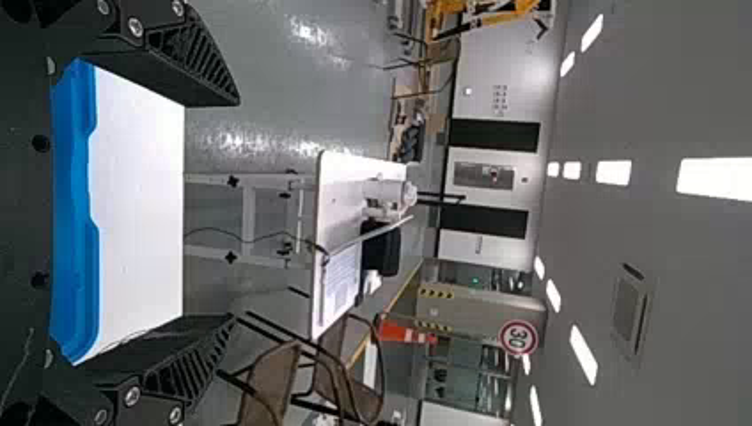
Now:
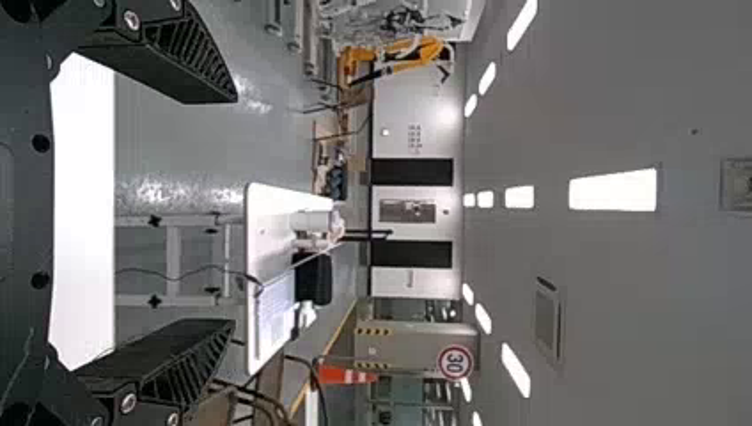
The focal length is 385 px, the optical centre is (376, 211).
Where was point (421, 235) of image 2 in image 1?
[495, 202]
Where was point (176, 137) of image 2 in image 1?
[258, 94]
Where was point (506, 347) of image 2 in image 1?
[576, 329]
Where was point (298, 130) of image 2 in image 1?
[378, 87]
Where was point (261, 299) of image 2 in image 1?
[328, 268]
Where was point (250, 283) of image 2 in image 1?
[318, 252]
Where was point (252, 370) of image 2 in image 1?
[315, 334]
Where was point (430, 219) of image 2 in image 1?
[507, 185]
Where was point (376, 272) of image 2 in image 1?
[445, 235]
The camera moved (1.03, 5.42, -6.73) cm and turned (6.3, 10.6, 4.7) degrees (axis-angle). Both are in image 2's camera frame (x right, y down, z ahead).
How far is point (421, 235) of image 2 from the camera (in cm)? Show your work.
Match in image 1: (495, 202)
Lens distortion: small
Without the rotation = (495, 202) rotated by (-6.3, -10.6, -4.7) degrees = (421, 237)
Parallax in y = 237 - 235 = 2 px, too small to triangulate
Estimated depth ≈ 964.3 cm
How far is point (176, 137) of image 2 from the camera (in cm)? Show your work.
Match in image 1: (258, 94)
Lens distortion: small
Without the rotation = (258, 94) rotated by (-6.3, -10.6, -4.7) degrees = (171, 145)
Parallax in y = 145 - 137 = 8 px, too small to triangulate
Estimated depth ≈ 198.3 cm
